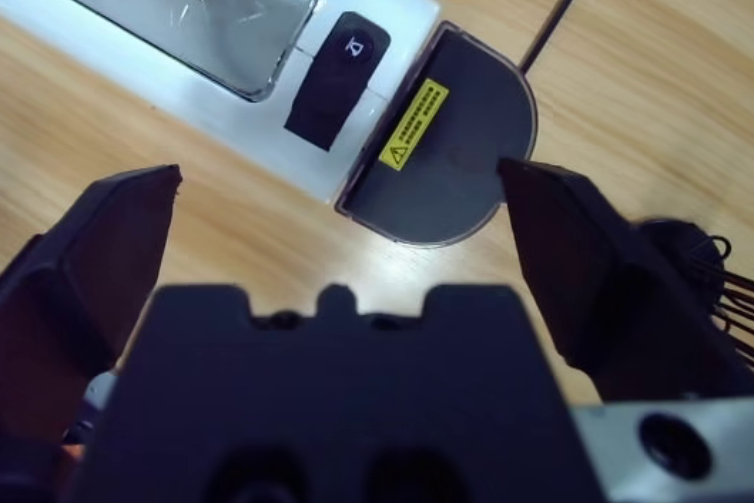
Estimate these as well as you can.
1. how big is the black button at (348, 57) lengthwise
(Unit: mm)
48
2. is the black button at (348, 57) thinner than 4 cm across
yes
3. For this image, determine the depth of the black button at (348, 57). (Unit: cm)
15.1
